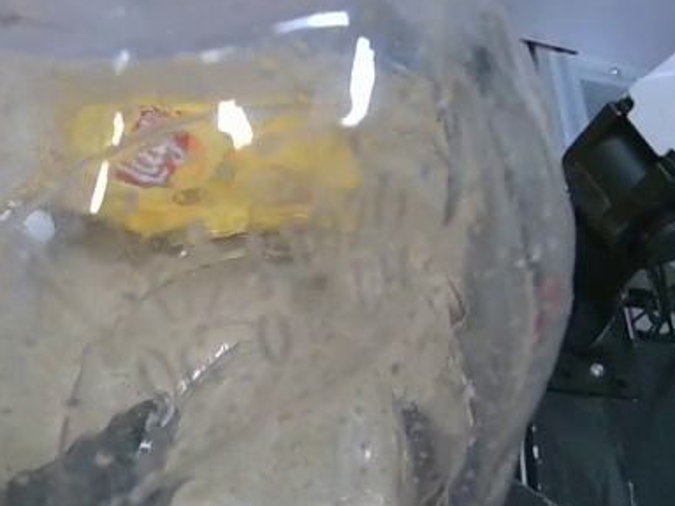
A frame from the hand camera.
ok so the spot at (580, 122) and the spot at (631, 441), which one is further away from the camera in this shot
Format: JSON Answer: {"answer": "spot at (580, 122)"}
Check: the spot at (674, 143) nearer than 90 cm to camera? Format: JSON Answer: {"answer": true}
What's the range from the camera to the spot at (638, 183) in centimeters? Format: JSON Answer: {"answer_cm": 40.2}
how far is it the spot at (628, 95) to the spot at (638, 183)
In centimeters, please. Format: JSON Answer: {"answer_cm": 5.2}
